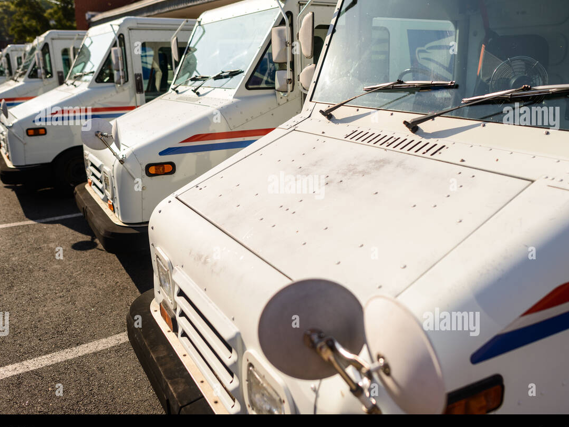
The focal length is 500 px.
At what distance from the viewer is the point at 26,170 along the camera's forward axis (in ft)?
24.3

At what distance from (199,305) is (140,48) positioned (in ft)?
19.9

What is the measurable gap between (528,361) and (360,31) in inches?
91.2

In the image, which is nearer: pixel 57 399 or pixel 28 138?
pixel 57 399

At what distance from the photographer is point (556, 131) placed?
6.48 ft

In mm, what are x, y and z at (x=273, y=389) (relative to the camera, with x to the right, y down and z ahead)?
(-35, 598, 1714)

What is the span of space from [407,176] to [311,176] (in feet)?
1.58

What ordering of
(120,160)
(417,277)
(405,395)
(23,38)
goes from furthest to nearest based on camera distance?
(23,38) → (120,160) → (417,277) → (405,395)

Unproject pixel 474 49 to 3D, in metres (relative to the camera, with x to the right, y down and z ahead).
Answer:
(0.94, -0.81, 2.45)

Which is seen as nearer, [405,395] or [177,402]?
[405,395]

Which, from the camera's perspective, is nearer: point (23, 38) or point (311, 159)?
point (311, 159)

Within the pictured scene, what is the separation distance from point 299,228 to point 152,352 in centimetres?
106

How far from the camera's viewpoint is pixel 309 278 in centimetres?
140

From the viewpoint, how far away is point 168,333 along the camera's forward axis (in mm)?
2620

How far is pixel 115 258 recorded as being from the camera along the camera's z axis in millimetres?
5617

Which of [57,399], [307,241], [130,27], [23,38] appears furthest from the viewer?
[23,38]

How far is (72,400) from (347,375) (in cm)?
264

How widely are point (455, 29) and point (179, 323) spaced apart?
2065 mm

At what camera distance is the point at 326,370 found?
4.66ft

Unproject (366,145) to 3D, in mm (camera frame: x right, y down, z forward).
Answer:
(421, -346, 2560)

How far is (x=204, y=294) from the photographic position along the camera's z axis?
2162mm

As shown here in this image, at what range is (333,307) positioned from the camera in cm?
140

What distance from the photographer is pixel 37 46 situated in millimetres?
10836
